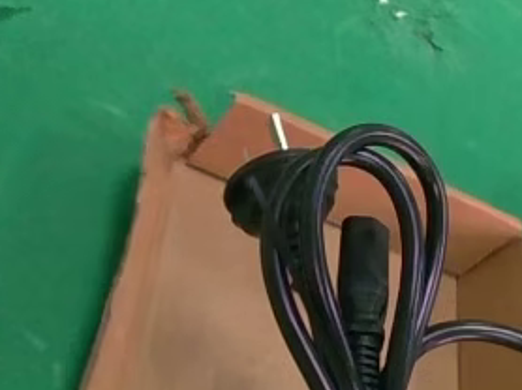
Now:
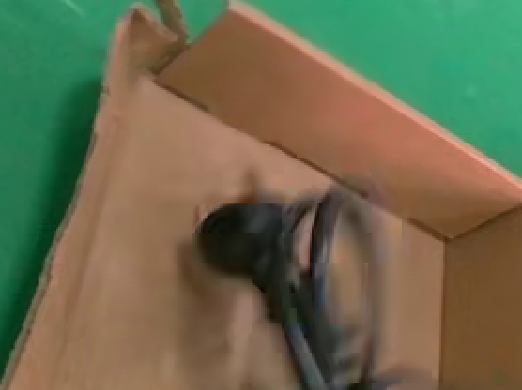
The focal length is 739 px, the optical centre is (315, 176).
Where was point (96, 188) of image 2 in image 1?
[143, 250]
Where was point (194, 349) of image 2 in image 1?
[234, 378]
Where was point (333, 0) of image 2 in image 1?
[336, 82]
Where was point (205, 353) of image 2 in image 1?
[243, 381]
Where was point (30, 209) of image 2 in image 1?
[95, 272]
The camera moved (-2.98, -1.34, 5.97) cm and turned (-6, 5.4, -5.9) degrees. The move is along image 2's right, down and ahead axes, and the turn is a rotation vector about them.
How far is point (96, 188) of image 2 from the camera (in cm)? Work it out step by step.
Match in image 1: (143, 250)
Lens distortion: small
Without the rotation = (143, 250) rotated by (6, -5.4, 5.9) degrees = (66, 151)
Disparity in y = 151 - 188 = -37 px
Pixels from centre = 151 - 176 = -25 px
Depth = (focal length * move down - pixels from centre * move ahead) / disparity = (739 * (-1.34) - (-25) * 5.97) / (-37) = (-990.26 - (-149.25)) / (-37) = -841.01 / (-37) = 22.7 cm
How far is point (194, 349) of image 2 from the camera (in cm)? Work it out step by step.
Match in image 1: (234, 378)
Lens distortion: small
Without the rotation = (234, 378) rotated by (6, -5.4, 5.9) degrees = (149, 287)
Disparity in y = 287 - 349 = -62 px
Pixels from centre = 287 - 176 = 111 px
Depth = (focal length * move down - pixels from centre * move ahead) / disparity = (739 * (-1.34) - 111 * 5.97) / (-62) = (-990.26 - 662.67) / (-62) = -1652.93 / (-62) = 26.7 cm
